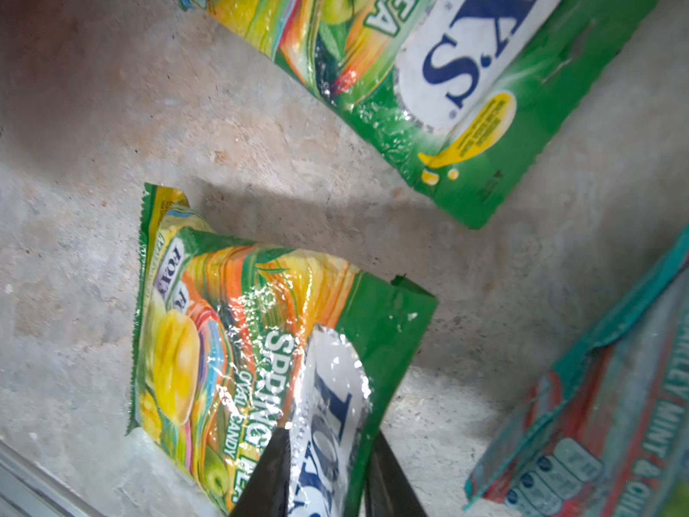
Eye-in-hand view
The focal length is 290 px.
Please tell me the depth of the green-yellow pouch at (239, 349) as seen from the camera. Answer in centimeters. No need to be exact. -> Roughly 11 cm from the viewpoint.
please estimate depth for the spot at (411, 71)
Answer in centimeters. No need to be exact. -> I'd estimate 11 cm.
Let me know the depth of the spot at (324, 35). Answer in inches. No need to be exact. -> Its depth is about 4 in.
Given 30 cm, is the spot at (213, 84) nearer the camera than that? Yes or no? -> Yes
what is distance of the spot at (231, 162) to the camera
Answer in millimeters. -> 151 mm from the camera.
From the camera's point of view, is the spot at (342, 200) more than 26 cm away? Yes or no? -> No
